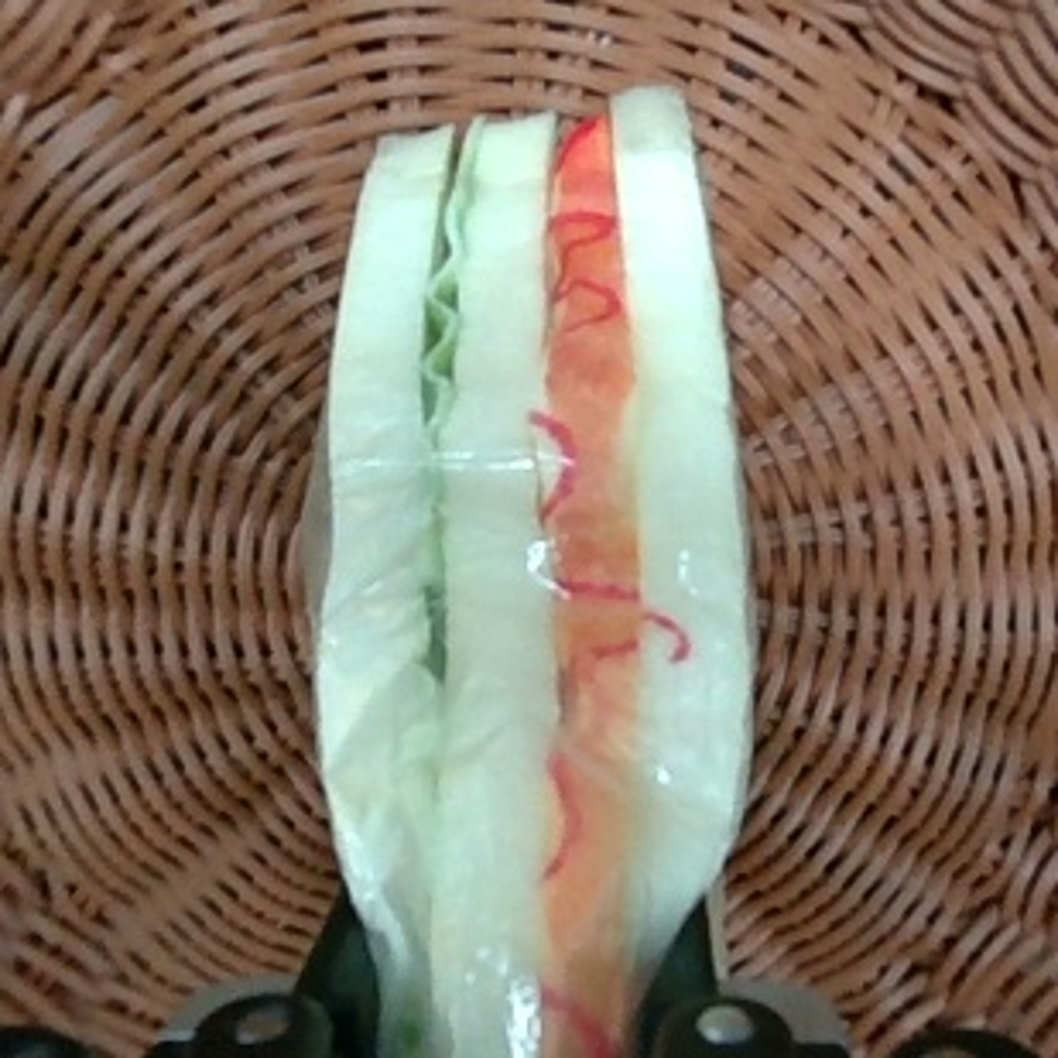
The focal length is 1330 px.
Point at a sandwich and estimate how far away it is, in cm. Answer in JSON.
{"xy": [529, 789], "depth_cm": 14.1}
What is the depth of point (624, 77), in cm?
21.8
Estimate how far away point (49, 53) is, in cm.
21.4
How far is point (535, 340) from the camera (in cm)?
16.4
